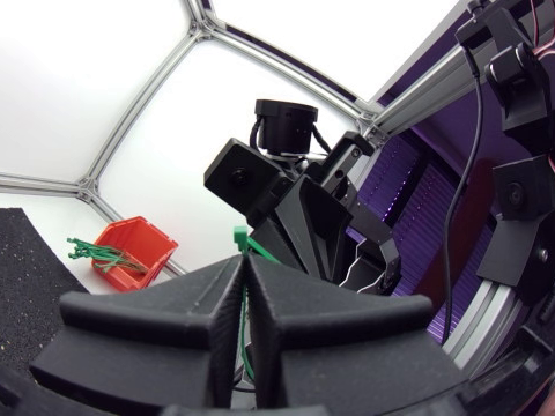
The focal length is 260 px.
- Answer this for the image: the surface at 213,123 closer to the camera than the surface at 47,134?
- no
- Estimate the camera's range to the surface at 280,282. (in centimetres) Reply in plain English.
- 6.9 cm, roughly.
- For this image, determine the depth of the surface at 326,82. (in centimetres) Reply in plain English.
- About 81.0 cm.
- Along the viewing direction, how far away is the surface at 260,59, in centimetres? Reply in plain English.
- Roughly 78.3 cm.
